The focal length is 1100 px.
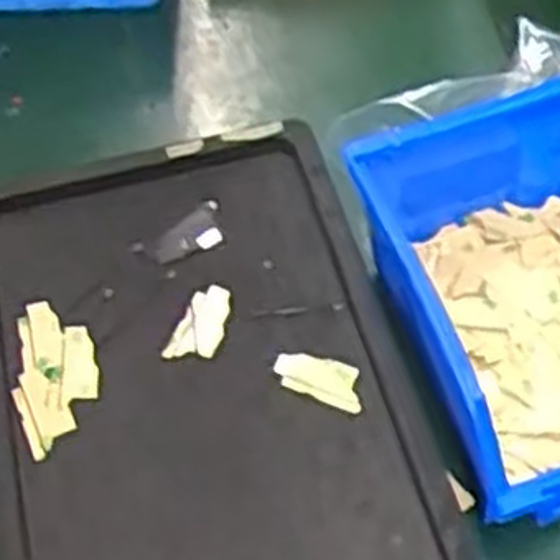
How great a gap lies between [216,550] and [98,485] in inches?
2.00

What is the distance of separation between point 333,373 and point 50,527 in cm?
11.9

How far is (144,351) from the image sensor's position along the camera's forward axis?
436 mm

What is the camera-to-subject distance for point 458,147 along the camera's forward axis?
0.431 meters

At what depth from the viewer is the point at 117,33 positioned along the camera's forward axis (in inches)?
22.95

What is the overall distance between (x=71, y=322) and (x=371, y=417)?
12.7 cm

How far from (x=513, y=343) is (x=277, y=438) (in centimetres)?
9.7

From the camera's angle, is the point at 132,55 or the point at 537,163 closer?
the point at 537,163

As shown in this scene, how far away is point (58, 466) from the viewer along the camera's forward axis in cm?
41.2

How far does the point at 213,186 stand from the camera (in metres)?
0.489

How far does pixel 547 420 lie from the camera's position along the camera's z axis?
0.406 m

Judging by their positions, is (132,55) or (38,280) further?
(132,55)

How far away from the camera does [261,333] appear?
44.4 cm

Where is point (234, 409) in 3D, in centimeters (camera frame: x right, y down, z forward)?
(-1.7, 4.9, 42.1)

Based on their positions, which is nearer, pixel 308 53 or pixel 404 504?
pixel 404 504

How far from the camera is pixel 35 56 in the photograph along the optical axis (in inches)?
22.56

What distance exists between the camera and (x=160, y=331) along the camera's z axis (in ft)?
1.452

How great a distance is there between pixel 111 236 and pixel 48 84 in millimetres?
127

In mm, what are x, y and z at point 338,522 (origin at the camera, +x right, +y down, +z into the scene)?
(21, 85, 393)

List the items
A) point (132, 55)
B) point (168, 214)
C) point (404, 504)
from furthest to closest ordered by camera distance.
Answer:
point (132, 55)
point (168, 214)
point (404, 504)

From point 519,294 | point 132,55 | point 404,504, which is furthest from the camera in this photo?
point 132,55

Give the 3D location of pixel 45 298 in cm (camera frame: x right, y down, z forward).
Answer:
(-9.6, 0.8, 45.2)

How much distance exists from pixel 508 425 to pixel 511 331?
0.126 feet
